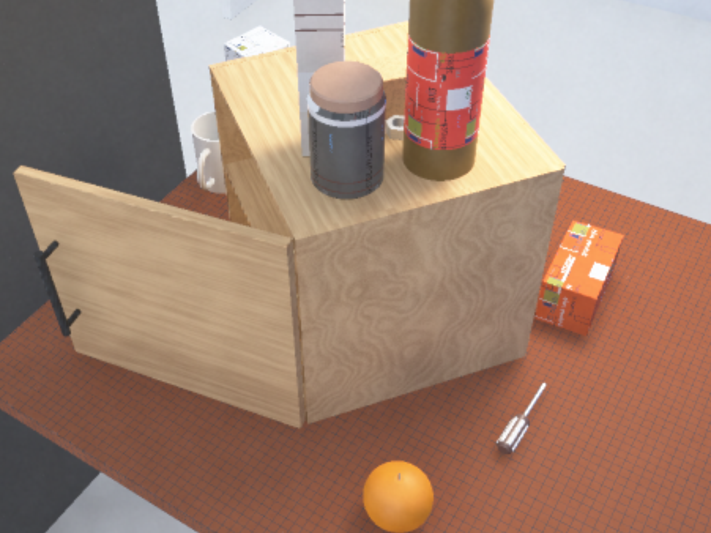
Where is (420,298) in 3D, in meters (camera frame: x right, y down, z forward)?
(0.071, 0.036, 0.982)

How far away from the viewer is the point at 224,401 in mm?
1082

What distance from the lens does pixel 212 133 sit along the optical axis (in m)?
1.374

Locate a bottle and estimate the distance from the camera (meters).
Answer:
(448, 38), 0.793 meters

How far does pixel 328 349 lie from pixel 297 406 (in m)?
0.091

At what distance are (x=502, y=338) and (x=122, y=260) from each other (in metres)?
0.465

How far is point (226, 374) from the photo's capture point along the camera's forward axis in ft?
3.408

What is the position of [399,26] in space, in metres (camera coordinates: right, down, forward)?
(0.056, -0.306, 1.126)

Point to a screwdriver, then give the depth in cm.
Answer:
[517,428], 104.0 cm

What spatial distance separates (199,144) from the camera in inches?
51.58

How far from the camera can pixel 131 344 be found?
3.524ft

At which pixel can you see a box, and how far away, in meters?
(579, 278), 1.138 meters

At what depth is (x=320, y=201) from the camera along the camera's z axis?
0.890 meters

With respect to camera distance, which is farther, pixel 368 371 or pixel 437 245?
pixel 368 371

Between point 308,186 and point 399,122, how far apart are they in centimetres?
13.8

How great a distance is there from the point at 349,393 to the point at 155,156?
3.111 ft

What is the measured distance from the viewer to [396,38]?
3.628 ft

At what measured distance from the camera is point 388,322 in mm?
990

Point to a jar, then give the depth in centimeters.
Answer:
(347,130), 82.2 centimeters
